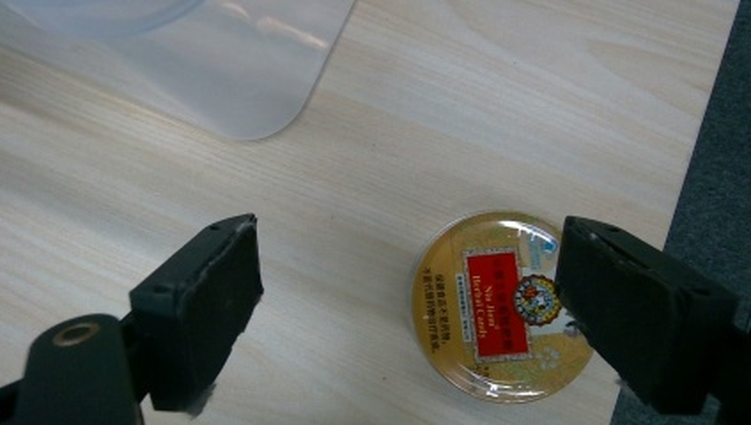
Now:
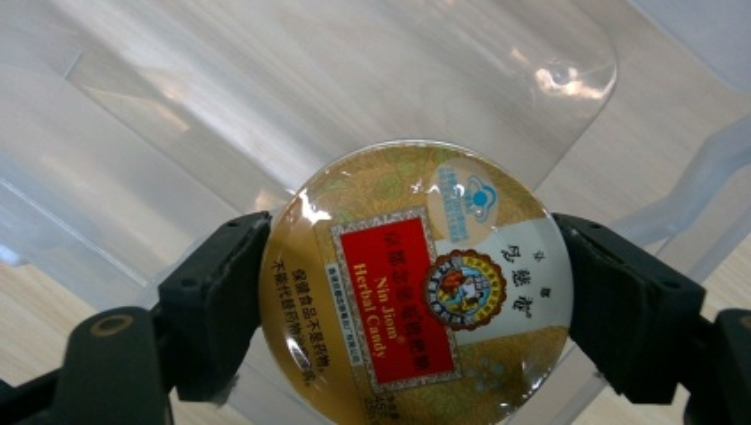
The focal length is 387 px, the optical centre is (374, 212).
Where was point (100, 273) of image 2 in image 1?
out of view
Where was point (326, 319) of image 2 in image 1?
moved
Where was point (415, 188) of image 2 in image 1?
moved
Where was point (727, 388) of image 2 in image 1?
on the gripper
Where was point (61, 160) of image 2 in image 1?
out of view
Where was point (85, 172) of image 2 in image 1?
out of view
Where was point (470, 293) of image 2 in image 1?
moved
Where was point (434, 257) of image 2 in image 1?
moved
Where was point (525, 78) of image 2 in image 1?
out of view
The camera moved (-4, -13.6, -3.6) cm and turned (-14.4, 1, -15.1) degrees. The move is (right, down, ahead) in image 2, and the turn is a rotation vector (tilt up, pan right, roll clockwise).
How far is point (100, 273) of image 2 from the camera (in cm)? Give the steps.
Match in image 1: out of view, so can't triangulate
Depth by eye ≈ 19.9 cm
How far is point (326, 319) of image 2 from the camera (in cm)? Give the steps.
Match in image 1: it moved, so can't triangulate
Depth by eye ≈ 7.5 cm
